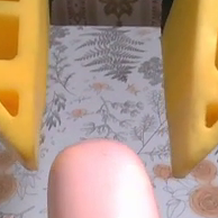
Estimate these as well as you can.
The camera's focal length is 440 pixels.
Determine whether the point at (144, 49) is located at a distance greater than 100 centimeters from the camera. No.
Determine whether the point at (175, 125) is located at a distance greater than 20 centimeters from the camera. No.
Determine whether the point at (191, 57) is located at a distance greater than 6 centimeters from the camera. Yes.
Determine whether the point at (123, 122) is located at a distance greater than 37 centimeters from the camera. Yes.
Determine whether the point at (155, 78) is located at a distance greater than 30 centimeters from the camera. Yes.
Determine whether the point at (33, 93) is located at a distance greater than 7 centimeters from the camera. Yes.
